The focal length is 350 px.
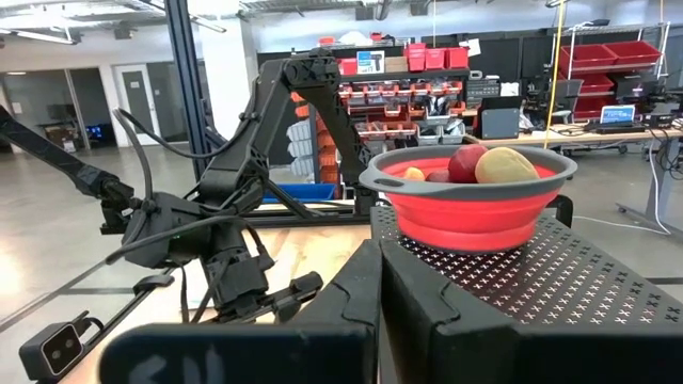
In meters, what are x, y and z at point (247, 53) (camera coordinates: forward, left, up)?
(5.061, 1.413, 2.067)

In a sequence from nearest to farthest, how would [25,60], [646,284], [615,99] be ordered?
[646,284]
[615,99]
[25,60]

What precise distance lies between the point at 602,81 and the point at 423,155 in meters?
4.780

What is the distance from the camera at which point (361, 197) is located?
0.785 metres

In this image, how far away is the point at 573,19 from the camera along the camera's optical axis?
443.2cm

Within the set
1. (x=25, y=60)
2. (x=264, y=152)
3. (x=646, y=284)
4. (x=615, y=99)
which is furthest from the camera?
(x=25, y=60)

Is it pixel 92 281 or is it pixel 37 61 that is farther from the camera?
pixel 37 61

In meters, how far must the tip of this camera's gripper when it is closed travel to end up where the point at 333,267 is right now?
0.509

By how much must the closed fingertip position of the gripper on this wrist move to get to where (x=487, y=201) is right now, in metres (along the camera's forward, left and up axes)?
(0.168, -0.106, 0.013)

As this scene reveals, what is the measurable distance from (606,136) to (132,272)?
3.312 meters

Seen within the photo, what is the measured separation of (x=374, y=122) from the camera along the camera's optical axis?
242.7 centimetres

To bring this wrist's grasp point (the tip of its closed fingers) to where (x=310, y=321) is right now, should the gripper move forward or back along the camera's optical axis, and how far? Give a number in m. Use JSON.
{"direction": "back", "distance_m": 0.052}

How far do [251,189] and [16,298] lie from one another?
271.8 cm

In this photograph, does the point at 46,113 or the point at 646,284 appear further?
the point at 46,113

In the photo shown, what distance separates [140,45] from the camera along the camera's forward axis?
193.00 inches

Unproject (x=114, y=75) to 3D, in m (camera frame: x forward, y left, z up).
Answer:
(4.948, 3.311, 1.723)

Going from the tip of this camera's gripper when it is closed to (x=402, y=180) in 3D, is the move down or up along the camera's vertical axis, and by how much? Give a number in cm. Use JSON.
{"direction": "up", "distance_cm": 3.0}

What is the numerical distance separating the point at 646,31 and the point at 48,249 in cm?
686.3

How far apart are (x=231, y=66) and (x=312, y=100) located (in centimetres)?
509.7

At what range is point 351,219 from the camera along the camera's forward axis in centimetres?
78.9

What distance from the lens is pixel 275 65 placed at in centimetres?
50.2

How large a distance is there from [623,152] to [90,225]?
257.21 inches

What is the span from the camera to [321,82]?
0.551 m

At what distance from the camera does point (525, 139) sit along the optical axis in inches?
85.24

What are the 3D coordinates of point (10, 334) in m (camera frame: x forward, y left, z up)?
(1.828, 1.779, -0.752)

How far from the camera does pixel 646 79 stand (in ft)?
12.408

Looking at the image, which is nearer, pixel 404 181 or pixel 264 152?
pixel 404 181
